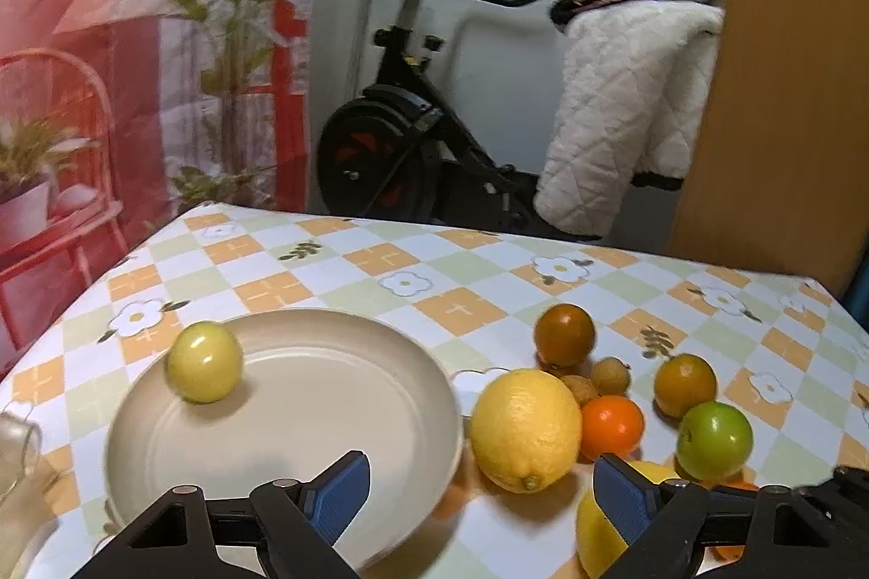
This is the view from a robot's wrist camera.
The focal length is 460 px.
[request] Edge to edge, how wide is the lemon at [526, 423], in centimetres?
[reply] 5 centimetres
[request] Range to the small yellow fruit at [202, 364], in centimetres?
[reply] 22 centimetres
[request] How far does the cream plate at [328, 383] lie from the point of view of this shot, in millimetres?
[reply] 266 millimetres
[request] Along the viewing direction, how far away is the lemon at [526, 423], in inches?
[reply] 8 inches
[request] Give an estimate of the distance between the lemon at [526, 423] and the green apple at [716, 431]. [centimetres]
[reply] 11 centimetres
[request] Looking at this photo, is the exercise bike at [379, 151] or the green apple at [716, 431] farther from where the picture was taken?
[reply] the exercise bike
